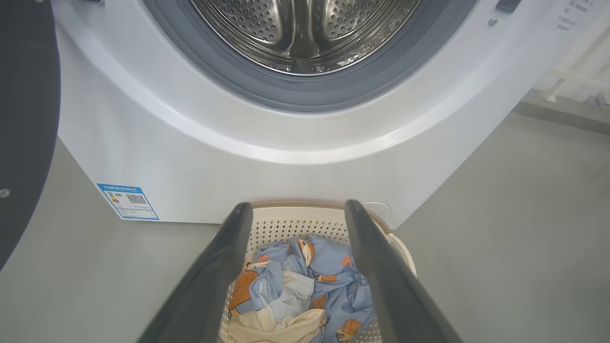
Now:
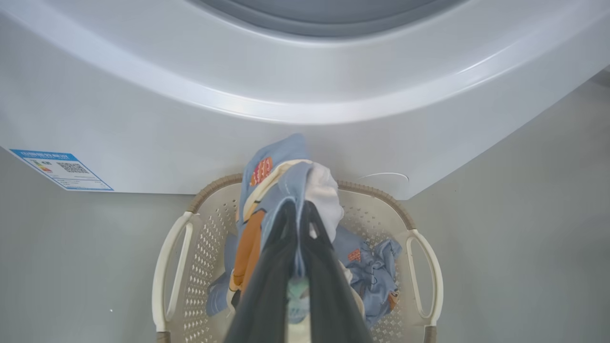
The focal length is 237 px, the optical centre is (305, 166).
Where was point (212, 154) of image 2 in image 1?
[239, 187]
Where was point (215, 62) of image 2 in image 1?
[247, 127]
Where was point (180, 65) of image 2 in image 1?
[226, 128]
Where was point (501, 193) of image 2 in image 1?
[488, 225]
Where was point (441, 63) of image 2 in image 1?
[390, 122]
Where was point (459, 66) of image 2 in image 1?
[403, 123]
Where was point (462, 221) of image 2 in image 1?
[450, 249]
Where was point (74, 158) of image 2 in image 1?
[140, 191]
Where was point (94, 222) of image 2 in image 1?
[140, 245]
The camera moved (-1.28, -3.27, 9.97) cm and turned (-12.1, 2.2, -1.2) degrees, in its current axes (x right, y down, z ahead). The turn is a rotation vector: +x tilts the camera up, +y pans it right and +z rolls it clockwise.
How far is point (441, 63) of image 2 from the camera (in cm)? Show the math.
Match in image 1: (390, 122)
Lens distortion: small
Without the rotation = (390, 122) rotated by (12.1, -2.2, 1.2) degrees = (386, 70)
Shift in x = 386 - 441 = -55 px
Pixels from centre = 386 - 305 = 81 px
Depth = (focal length * move right - pixels from centre * move ahead) / shift = (237 * (-1.28) - 81 * 9.97) / (-55) = (-303.36 - 807.57) / (-55) = -1110.93 / (-55) = 20.2 cm
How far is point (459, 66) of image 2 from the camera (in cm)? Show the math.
Match in image 1: (403, 123)
Lens distortion: small
Without the rotation = (403, 123) rotated by (12.1, -2.2, 1.2) degrees = (400, 72)
Shift in x = 400 - 459 = -59 px
Pixels from centre = 400 - 305 = 95 px
Depth = (focal length * move right - pixels from centre * move ahead) / shift = (237 * (-1.28) - 95 * 9.97) / (-59) = (-303.36 - 947.15) / (-59) = -1250.51 / (-59) = 21.2 cm
